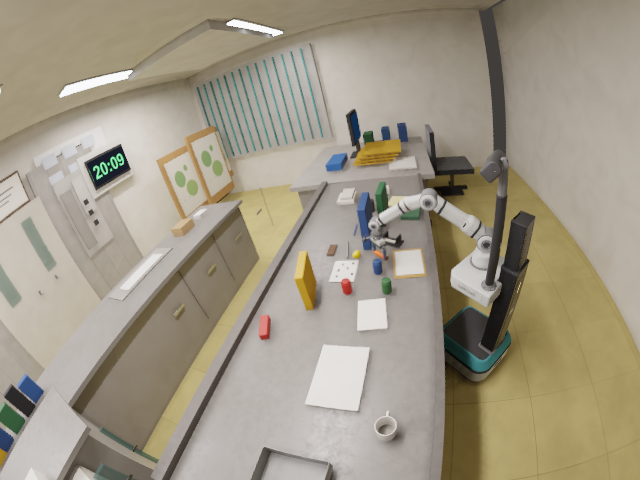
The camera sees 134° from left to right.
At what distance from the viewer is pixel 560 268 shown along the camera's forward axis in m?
2.133

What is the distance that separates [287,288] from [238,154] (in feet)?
16.072

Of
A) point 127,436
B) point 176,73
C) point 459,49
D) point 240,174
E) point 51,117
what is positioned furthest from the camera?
point 240,174

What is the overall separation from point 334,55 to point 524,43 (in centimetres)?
333.1

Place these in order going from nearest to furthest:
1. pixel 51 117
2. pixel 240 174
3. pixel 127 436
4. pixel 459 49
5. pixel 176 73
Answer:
pixel 127 436 < pixel 51 117 < pixel 459 49 < pixel 176 73 < pixel 240 174

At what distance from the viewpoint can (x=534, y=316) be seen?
1.838m

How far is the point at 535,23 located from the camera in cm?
200.6

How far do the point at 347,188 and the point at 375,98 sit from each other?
266.4 cm

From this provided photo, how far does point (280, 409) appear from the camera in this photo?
3.537ft

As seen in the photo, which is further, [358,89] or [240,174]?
[240,174]

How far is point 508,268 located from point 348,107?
14.855ft

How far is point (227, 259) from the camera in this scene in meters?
3.043

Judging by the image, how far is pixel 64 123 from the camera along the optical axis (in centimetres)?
259.1

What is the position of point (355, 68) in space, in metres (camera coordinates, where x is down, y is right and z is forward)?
(-3.151, 0.652, 4.327)

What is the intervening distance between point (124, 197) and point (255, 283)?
9.678 ft

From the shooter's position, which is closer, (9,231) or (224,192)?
(9,231)

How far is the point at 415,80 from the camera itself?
417.3 cm

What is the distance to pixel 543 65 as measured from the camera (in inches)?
89.23

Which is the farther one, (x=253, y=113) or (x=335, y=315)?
(x=253, y=113)

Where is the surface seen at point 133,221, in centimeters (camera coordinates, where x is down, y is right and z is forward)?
(-32.6, -329.1, 405.4)

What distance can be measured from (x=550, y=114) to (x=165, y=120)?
22.047 ft

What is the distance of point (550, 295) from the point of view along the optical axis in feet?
6.347

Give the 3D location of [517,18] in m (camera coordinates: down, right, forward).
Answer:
(-3.366, 3.001, 2.389)
